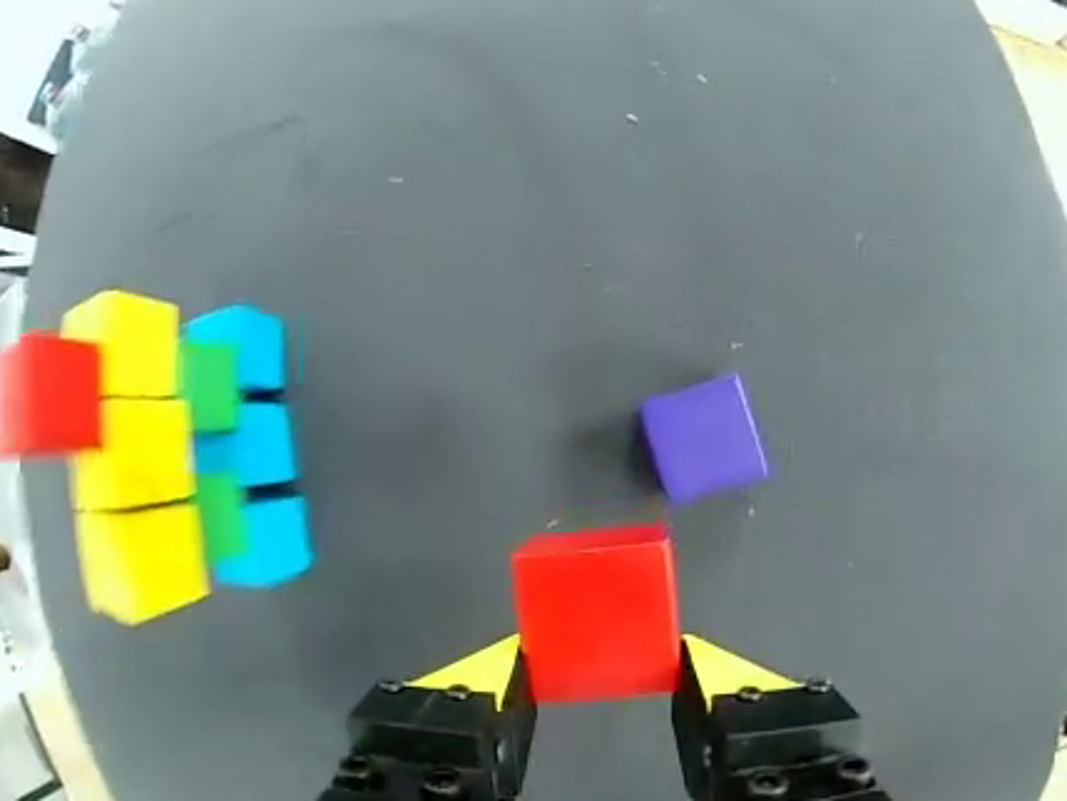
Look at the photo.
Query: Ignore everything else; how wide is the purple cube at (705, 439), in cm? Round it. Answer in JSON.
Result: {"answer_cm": 3}
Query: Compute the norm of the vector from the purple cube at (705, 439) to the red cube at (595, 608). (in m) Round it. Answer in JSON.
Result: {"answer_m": 0.06}
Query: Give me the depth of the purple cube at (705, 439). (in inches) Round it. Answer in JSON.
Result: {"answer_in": 5}
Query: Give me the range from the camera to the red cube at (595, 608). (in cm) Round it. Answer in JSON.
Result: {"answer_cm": 9}
